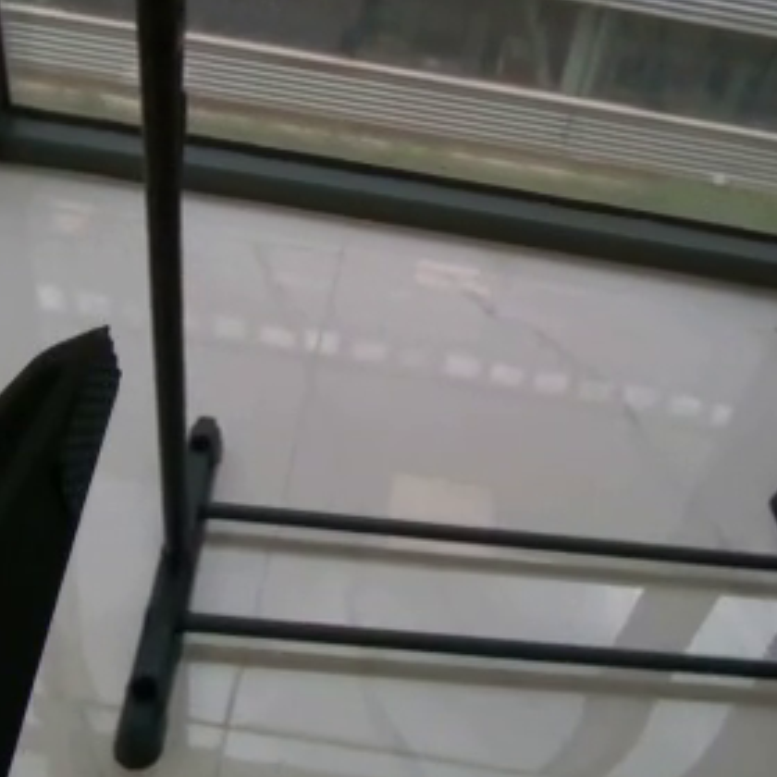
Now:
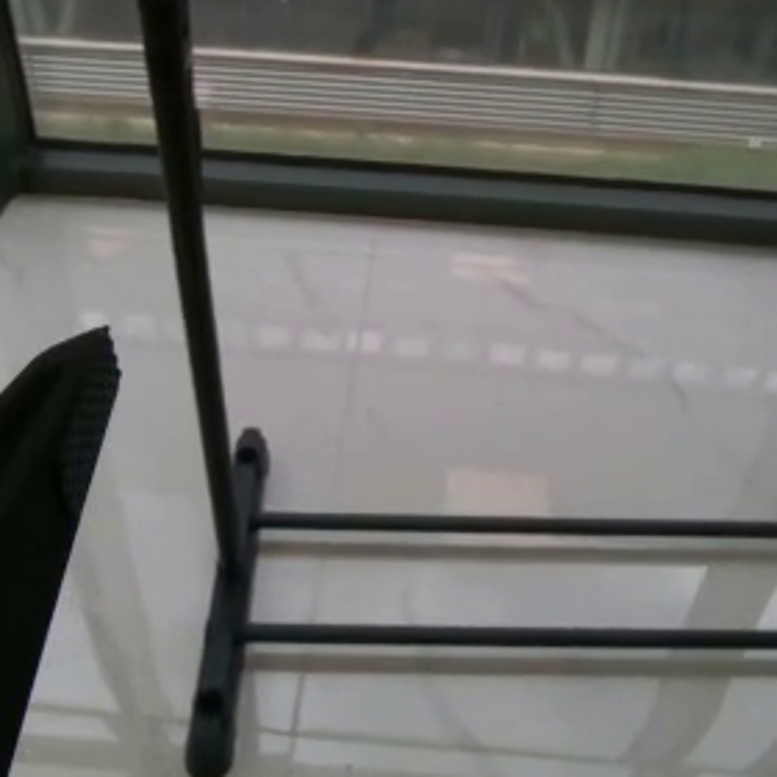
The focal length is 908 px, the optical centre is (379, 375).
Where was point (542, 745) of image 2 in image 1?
[471, 754]
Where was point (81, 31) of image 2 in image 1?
[60, 2]
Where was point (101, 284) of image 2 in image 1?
[62, 259]
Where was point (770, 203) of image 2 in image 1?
[731, 239]
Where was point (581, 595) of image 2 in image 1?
[520, 608]
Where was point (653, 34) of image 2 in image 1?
[630, 64]
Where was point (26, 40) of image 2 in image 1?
[5, 5]
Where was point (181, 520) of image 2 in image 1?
[126, 504]
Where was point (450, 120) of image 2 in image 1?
[428, 128]
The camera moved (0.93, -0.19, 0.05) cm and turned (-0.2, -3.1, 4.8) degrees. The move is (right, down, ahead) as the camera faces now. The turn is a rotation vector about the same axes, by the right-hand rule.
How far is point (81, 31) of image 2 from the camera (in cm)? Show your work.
In image 1: (60, 2)
Lens distortion: small
Without the rotation = (60, 2) rotated by (0.2, 3.1, -4.8) degrees = (84, 31)
Disparity in x = 84 - 81 = 3 px, too small to triangulate
Depth: about 147.2 cm
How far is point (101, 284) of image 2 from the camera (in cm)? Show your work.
In image 1: (62, 259)
Lens distortion: small
Without the rotation = (62, 259) rotated by (0.2, 3.1, -4.8) degrees = (107, 282)
Disparity in x = 107 - 101 = 6 px, too small to triangulate
Depth: about 138.8 cm
